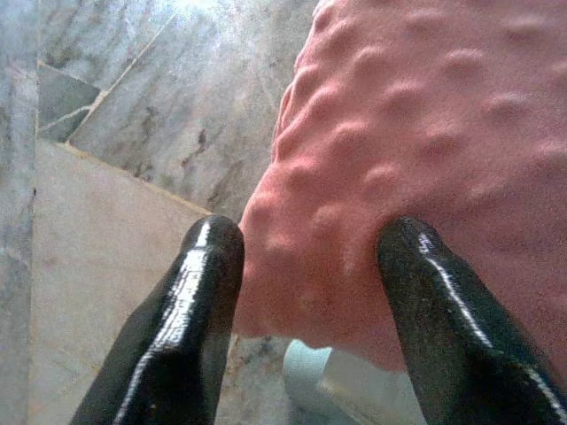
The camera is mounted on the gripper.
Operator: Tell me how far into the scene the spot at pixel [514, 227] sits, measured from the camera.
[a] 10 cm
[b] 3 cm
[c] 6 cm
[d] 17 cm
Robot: [a] 10 cm
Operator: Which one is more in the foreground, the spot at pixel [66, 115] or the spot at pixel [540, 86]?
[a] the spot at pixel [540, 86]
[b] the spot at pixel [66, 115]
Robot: [a] the spot at pixel [540, 86]
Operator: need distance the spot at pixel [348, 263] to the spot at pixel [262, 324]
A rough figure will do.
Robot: 4 cm
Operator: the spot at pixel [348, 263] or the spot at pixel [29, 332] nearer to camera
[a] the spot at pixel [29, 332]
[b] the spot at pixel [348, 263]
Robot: [b] the spot at pixel [348, 263]
